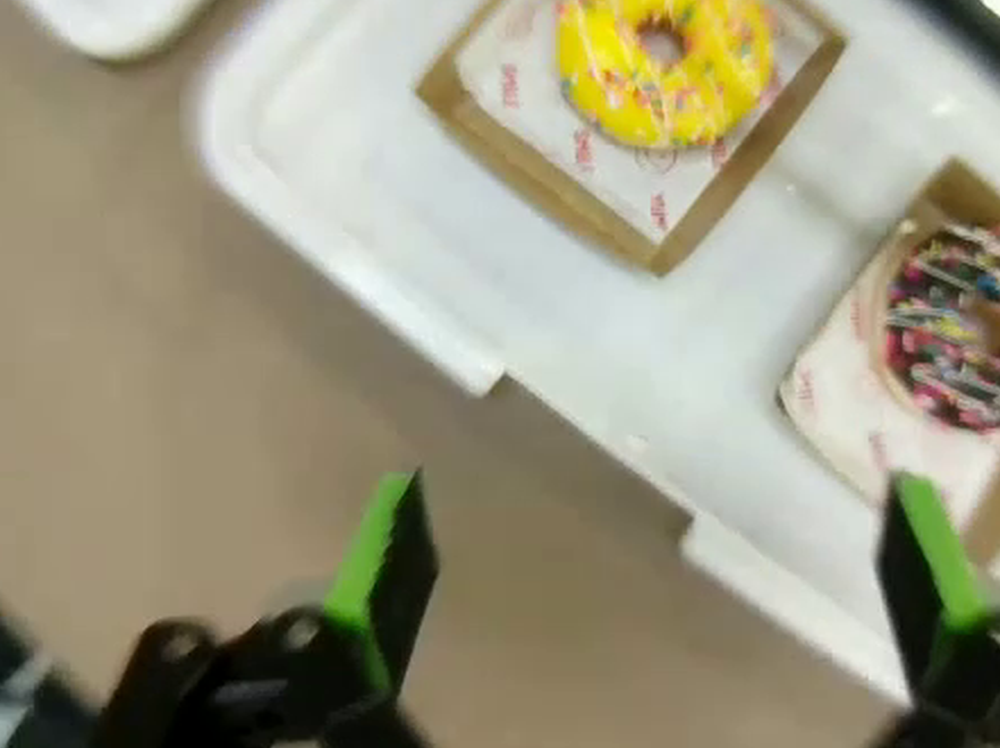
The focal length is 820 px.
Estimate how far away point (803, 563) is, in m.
0.337
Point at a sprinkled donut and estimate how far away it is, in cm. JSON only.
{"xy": [980, 334], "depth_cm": 32.1}
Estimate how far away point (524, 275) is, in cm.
34.2
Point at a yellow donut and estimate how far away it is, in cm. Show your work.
Position in the image: (647, 100)
Edge pixels: (556, 47), (772, 47)
Apparent size = 772 - 556 = 216 px
Physical size: about 9.1 cm
Depth = focal length * physical size / apparent size = 820 * 9.1 / 216 = 34.5 cm
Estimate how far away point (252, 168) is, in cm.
31.6
